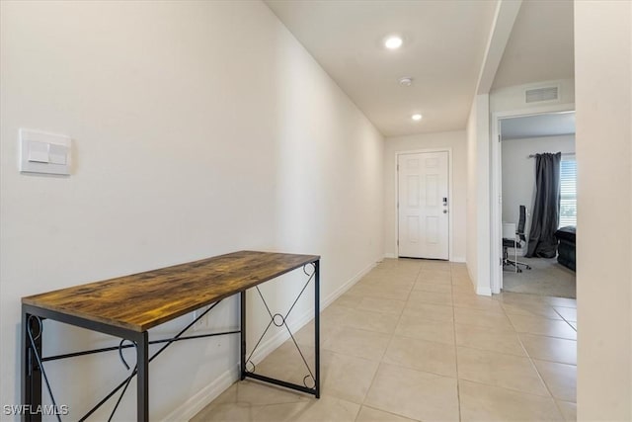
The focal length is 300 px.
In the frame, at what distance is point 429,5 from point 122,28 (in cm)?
187

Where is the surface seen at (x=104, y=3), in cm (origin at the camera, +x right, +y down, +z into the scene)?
(-78, -76, 110)

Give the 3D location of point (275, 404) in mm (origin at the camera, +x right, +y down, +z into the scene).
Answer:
(-213, 1004, 1554)

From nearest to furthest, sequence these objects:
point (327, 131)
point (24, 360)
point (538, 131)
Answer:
1. point (24, 360)
2. point (327, 131)
3. point (538, 131)

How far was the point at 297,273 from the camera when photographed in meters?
2.49

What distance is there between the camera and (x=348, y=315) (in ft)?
9.18

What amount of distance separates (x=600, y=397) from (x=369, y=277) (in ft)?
11.6

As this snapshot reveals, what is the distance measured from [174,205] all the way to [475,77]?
322cm

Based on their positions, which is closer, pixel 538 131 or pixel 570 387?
pixel 570 387

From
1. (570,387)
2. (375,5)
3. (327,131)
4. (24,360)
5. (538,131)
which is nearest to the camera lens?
(24,360)

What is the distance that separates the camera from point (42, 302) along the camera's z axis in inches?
32.9

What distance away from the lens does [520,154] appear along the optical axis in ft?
20.7

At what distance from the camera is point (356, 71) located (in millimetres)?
3018

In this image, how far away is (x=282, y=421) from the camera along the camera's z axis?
1433 mm

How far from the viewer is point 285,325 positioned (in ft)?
7.08

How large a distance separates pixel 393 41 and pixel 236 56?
1.39 metres

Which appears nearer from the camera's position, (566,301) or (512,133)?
(566,301)

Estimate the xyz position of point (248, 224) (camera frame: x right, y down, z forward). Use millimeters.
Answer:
(-425, 87, 1884)

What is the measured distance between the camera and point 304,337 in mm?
2344

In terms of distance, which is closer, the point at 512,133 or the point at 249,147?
the point at 249,147

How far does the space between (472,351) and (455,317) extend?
0.65 m

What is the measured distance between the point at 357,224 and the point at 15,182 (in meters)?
3.57

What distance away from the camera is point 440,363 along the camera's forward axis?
194 centimetres
